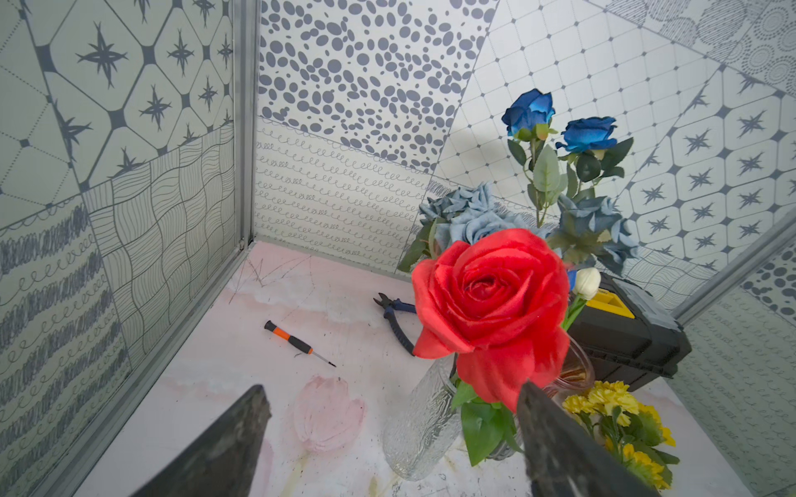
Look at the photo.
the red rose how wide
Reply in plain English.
From the image, the width of the red rose is estimated at 6.8 centimeters.
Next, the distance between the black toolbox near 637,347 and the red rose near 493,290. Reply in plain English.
A string stretched from the black toolbox near 637,347 to the red rose near 493,290 would measure 63.9 centimeters.
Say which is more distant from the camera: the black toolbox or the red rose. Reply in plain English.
Between the black toolbox and the red rose, the greater distance from the camera belongs to the black toolbox.
